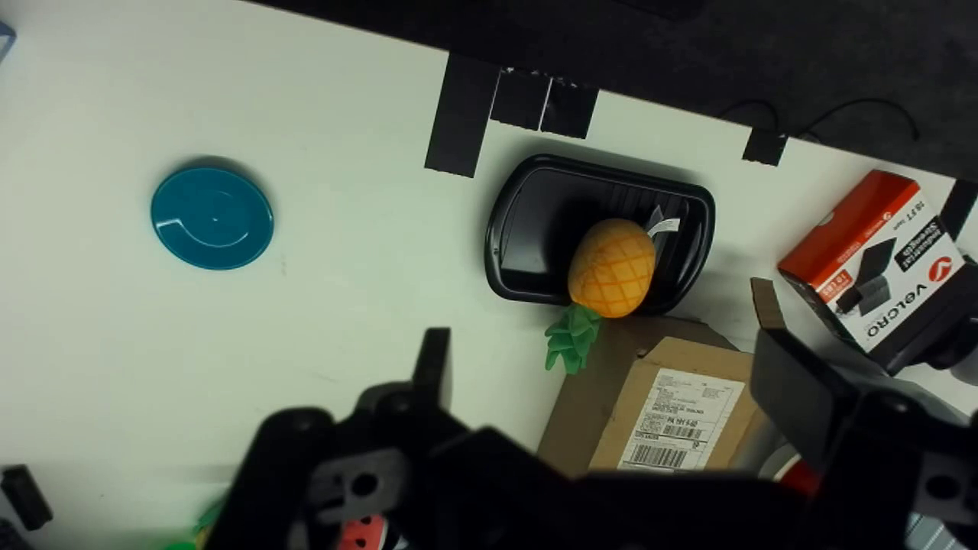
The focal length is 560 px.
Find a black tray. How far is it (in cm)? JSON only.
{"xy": [561, 193], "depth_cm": 57.8}
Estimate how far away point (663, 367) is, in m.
0.565
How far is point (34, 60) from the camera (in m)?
0.429
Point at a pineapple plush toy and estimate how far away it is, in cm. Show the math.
Location: (613, 264)
Opposite edges: (573, 373), (630, 221)
Size in pixels = sqrt((630 - 573)^2 + (373 - 221)^2) = 162 px
Real size: about 16.8 cm
Depth = focal length * real size / size in pixels = 560 * 16.8 / 162 = 58.1 cm
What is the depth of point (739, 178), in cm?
62.6
